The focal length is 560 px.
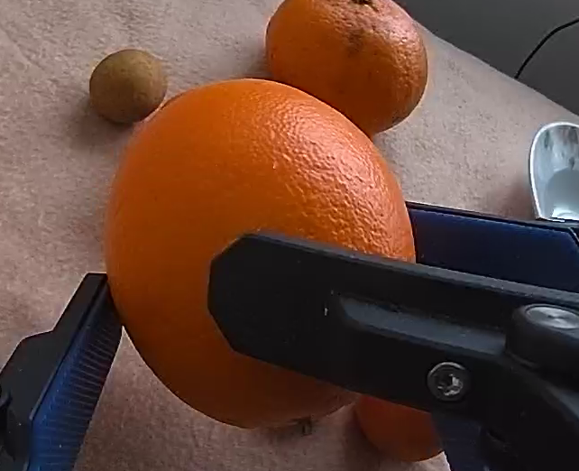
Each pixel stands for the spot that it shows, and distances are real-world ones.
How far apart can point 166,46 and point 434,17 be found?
34.4 centimetres

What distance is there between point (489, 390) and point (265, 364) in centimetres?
4.2

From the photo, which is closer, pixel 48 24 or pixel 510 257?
pixel 510 257

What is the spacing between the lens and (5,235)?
0.148 metres

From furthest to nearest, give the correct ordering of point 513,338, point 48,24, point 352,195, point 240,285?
1. point 48,24
2. point 352,195
3. point 240,285
4. point 513,338

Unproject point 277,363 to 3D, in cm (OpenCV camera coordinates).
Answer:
(-0.2, 1.9, 8.0)

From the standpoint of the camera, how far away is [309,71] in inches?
8.33

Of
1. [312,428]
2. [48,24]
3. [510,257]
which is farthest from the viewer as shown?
[48,24]

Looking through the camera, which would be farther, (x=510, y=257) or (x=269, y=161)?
(x=510, y=257)

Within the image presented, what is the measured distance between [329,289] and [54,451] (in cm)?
5.1

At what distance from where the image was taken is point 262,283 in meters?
0.080

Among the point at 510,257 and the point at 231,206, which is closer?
the point at 231,206

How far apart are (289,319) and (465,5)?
0.478 meters

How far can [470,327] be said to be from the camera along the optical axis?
0.215 feet

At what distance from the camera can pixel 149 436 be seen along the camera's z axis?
140mm

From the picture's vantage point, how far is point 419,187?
254 millimetres

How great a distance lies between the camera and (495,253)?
12.5cm

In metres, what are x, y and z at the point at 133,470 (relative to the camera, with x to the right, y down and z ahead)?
(-0.039, 0.063, 0.133)

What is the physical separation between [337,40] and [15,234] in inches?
5.43

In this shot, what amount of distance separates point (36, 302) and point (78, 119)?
2.82 inches

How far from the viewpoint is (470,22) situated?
0.481 m

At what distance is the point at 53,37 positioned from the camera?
0.636 feet

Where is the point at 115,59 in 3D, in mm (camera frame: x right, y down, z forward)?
(-60, -60, 178)
